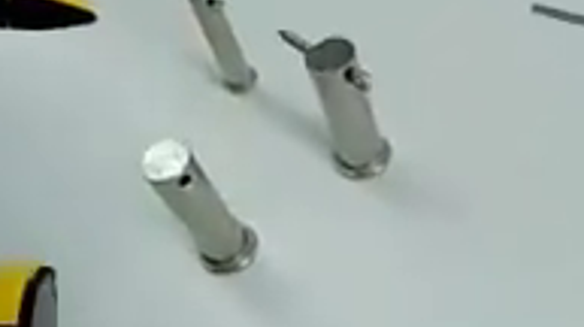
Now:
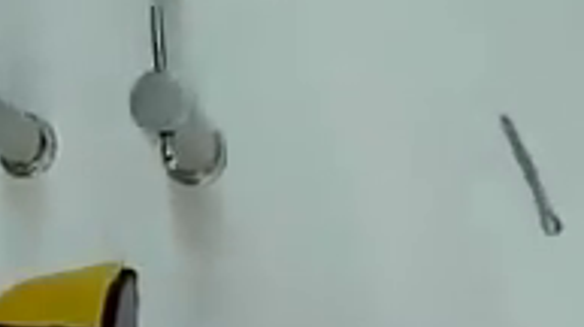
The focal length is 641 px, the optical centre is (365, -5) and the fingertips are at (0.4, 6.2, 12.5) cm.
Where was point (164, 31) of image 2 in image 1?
[274, 115]
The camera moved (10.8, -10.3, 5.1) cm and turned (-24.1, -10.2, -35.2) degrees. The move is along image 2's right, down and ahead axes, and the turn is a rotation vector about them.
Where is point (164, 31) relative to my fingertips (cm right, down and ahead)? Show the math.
Same point in image 1: (274, 115)
Lens distortion: small
With the camera's turn undone = (274, 115) rotated by (24.1, 10.2, 35.2) degrees = (412, -183)
Shift in x = 412 - 164 = 248 px
Pixels from centre = 412 - 365 = 47 px
Depth = (focal length * move right - pixels from centre * move ahead) / shift = (641 * 10.8 - 47 * 5.1) / 248 = (6922.8 - 239.7) / 248 = 6683.1 / 248 = 26.9 cm
Right of the camera ~ -8.7 cm
Down from the camera ~ 1.6 cm
From the fingertips = (right, down, depth) - fingertips = (-8.7, 1.6, 26.9) - (0.4, 6.2, 12.5) = (-9.1, -4.6, 14.4) cm
Is that point where the fingertips would close? no
